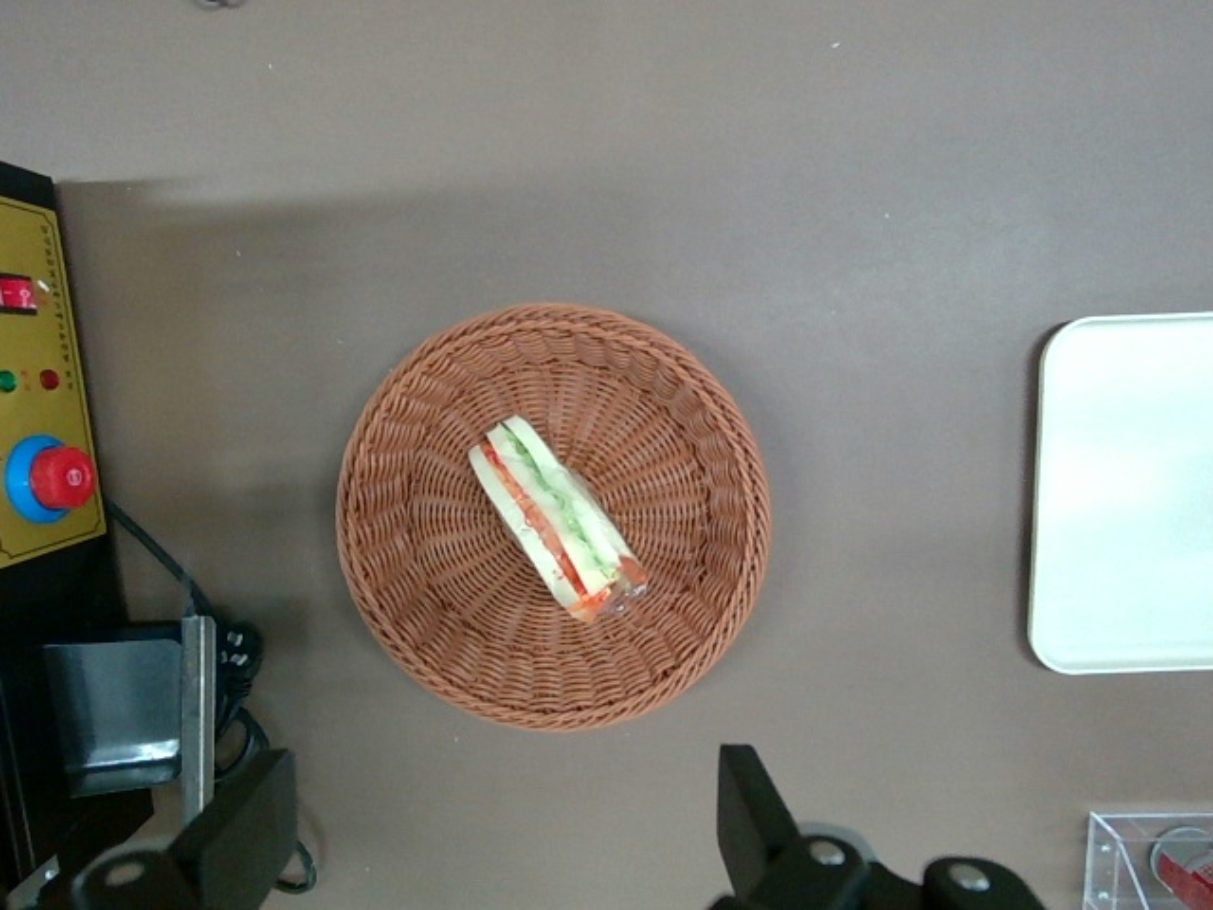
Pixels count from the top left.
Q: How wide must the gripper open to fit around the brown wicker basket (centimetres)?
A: 29.1 cm.
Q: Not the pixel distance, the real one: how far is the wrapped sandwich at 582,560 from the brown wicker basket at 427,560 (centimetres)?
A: 15.5 cm.
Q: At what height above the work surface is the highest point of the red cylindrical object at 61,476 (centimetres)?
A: 9.0 cm.
